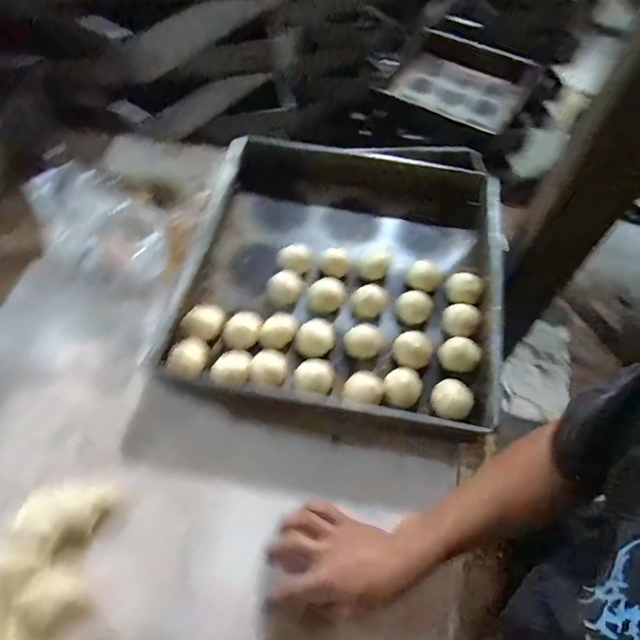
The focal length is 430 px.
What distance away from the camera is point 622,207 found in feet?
1.82

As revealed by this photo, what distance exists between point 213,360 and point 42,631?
0.31 metres

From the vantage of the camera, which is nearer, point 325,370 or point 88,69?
point 325,370

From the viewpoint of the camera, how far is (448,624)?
411mm

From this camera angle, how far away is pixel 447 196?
0.74 m

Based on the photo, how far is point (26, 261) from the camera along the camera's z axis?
25.50 inches

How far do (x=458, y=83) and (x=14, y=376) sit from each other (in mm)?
1652

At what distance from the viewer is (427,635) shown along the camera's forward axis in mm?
410

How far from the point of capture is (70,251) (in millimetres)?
550

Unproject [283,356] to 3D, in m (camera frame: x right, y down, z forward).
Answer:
(-0.046, 0.046, 0.545)

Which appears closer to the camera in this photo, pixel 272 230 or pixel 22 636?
pixel 22 636

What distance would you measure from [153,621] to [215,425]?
20.2cm

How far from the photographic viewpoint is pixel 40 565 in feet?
1.40

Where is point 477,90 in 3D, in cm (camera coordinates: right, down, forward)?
(55.7, -80.9, 153.3)

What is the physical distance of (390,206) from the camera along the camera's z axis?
2.567ft

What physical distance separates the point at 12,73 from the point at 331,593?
90.2 cm

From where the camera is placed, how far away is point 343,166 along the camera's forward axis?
2.373ft

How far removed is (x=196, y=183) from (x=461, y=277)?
1.559 feet

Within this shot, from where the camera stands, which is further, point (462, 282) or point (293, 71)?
point (293, 71)

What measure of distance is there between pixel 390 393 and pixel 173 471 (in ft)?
0.89

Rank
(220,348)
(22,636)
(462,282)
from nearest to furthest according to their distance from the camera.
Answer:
(22,636)
(220,348)
(462,282)

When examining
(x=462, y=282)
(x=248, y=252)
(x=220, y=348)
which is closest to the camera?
(x=220, y=348)

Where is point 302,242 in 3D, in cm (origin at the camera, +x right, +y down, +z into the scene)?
(-2.7, -12.2, 67.7)
